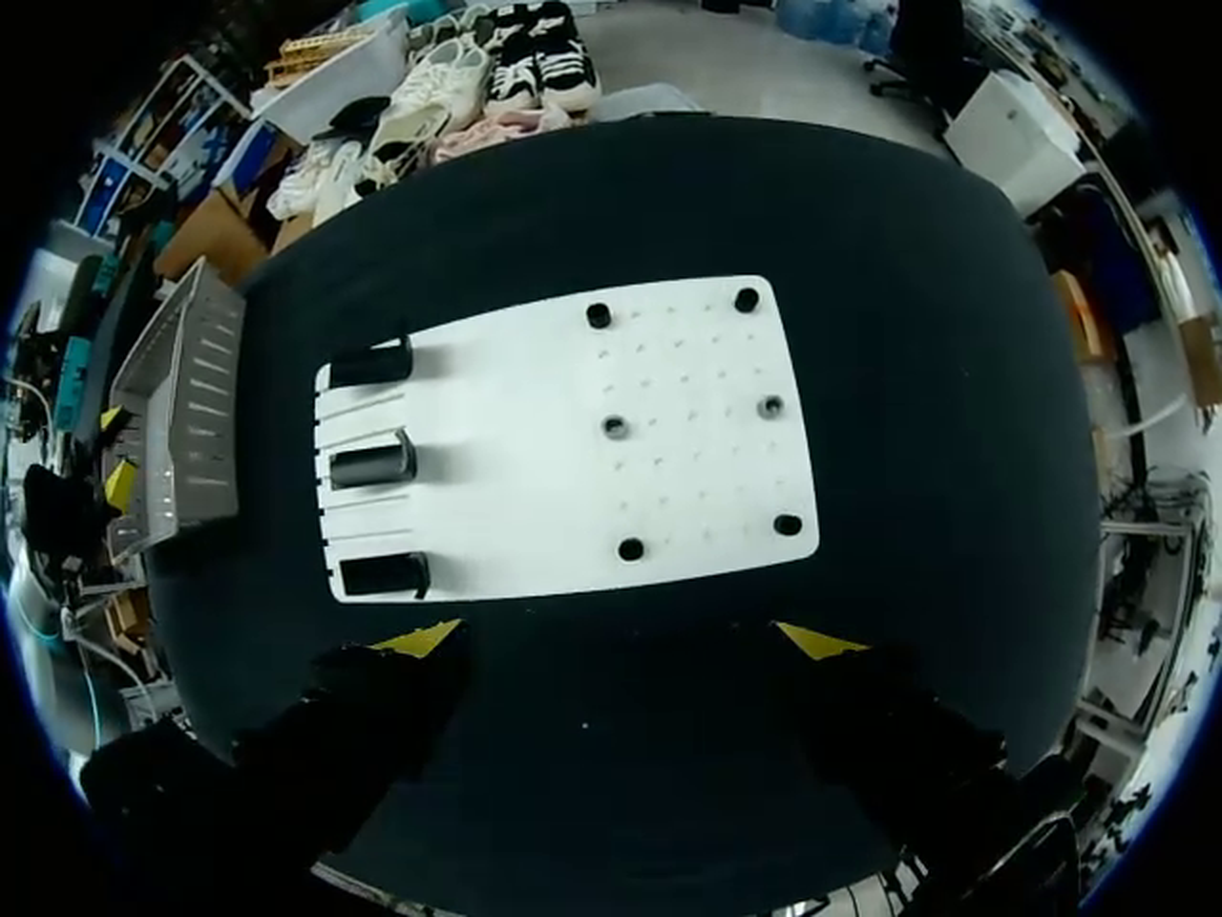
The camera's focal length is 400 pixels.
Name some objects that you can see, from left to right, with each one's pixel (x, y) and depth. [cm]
1. black round knob: [598, 316]; 19.7 cm
2. white plastic board: [636, 434]; 20.1 cm
3. black round knob: [747, 300]; 19.1 cm
4. black round knob: [789, 526]; 19.0 cm

